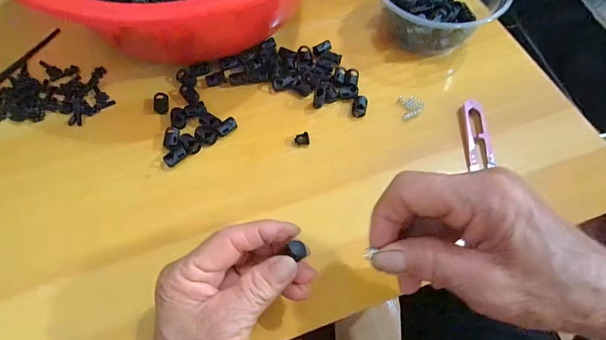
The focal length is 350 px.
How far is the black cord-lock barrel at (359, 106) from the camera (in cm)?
34.3
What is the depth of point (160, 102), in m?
0.341
